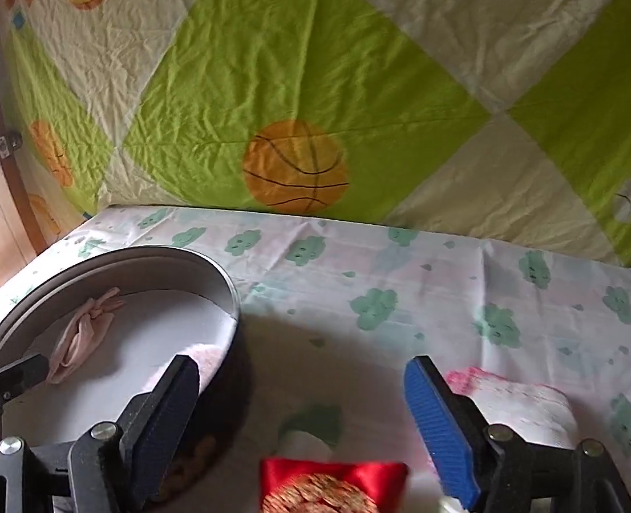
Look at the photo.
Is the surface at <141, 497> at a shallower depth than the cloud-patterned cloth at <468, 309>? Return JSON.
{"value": true}
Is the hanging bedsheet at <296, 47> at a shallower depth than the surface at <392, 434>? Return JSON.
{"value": false}
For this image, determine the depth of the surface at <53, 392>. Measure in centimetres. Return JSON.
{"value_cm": 24.5}
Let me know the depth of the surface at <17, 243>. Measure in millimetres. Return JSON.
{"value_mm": 715}
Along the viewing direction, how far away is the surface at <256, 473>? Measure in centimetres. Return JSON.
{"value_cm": 20.1}
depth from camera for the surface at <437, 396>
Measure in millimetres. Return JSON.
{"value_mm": 89}
